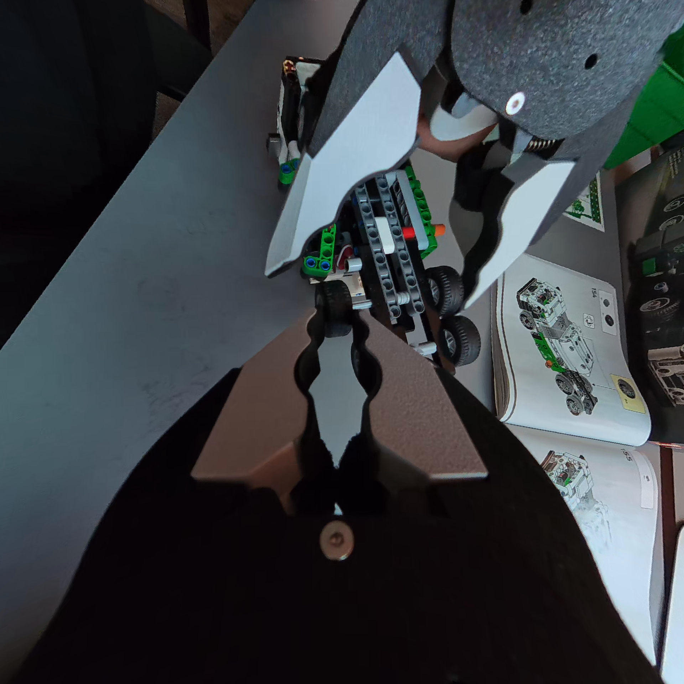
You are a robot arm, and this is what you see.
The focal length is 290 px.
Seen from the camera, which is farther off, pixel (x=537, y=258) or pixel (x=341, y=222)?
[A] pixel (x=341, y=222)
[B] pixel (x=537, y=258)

B

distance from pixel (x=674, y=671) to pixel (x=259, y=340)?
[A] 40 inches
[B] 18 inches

B

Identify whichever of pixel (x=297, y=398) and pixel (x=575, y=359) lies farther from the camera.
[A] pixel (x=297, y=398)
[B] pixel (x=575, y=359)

B

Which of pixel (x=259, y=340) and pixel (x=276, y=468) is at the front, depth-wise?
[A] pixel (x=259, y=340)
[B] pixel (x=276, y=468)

B

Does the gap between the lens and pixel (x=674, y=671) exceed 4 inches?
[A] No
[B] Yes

B

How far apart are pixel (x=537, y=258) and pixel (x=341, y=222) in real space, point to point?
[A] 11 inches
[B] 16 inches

A

